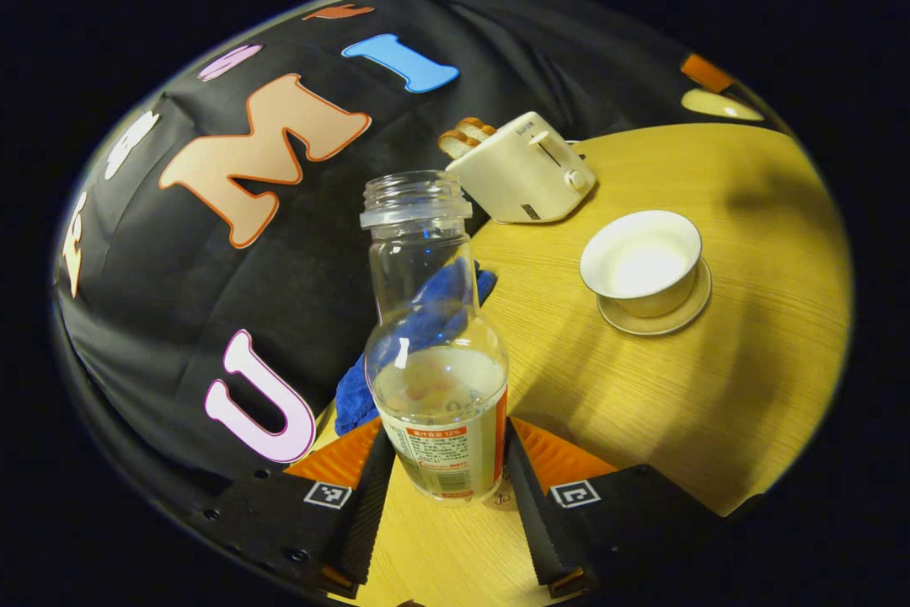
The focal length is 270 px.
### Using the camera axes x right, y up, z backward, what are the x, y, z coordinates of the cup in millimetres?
153, 48, -170

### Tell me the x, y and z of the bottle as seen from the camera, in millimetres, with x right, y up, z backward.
-4, -21, -88

